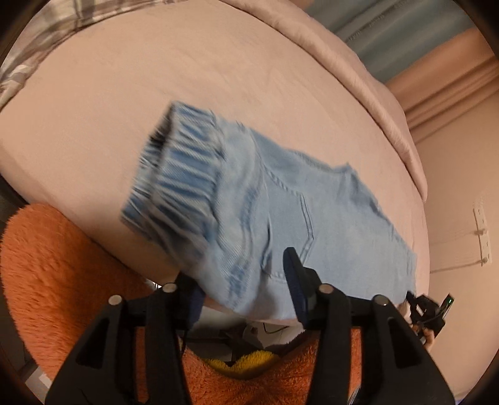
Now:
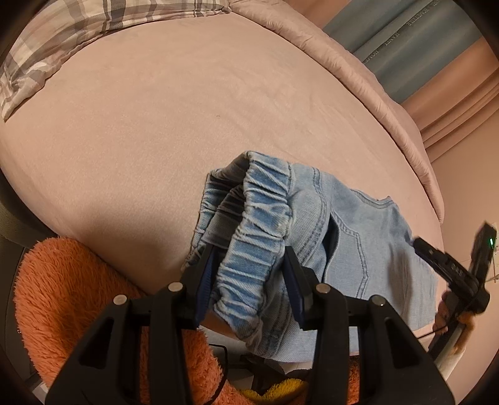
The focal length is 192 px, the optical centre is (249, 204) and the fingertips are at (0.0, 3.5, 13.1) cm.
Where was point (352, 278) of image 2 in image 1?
[293, 237]
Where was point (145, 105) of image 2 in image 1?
[102, 91]
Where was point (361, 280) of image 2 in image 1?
[305, 241]
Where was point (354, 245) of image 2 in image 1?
[297, 205]
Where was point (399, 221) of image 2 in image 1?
[359, 188]
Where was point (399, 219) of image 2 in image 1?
[359, 186]
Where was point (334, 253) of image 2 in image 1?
[271, 209]
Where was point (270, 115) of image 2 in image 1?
[216, 88]
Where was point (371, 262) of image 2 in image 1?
[320, 224]
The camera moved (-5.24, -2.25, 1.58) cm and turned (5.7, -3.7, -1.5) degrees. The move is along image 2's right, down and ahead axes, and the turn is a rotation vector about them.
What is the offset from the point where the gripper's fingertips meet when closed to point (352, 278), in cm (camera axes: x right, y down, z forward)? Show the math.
Same point in image 1: (293, 237)
Lens distortion: too large to triangulate
Estimated depth ≈ 16.7 cm
Right of the camera ≈ 10.6 cm
Down from the camera ≈ 7.7 cm
Offset = (right, down, depth) - fingertips = (10.6, 7.7, 16.7) - (0.0, 3.5, 13.1) = (10.6, 4.2, 3.6) cm
Between the fingers? no
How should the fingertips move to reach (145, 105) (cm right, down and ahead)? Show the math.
Same point in image 1: (102, 91)
Lens distortion: too large to triangulate
Estimated depth ≈ 14.6 cm
Right of the camera ≈ -10.0 cm
Down from the camera ≈ -9.5 cm
Offset = (right, down, depth) - fingertips = (-10.0, -9.5, 14.6) - (0.0, 3.5, 13.1) = (-10.0, -13.0, 1.5) cm
Between the fingers? no
